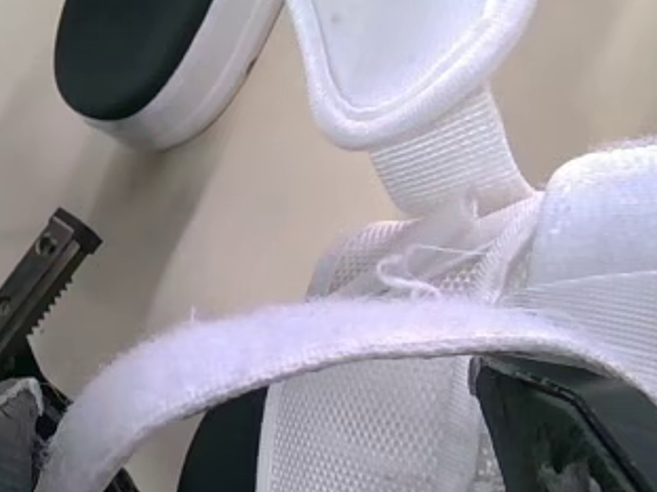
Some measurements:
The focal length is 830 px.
In camera coordinates, the point at (131, 230) has a depth of 0.252 metres.
Compared with the point at (620, 295), the point at (335, 429) is farther from the lens by 0.036 metres.
As for the point at (104, 421) and the point at (491, 15), the farther away is the point at (491, 15).
In camera coordinates, the point at (474, 30) has a depth of 0.130 metres.
The straight-line distance between the point at (474, 30) and the point at (335, 429) is 0.067 metres.
The range from the camera to the point at (561, 436) is 0.078 metres.
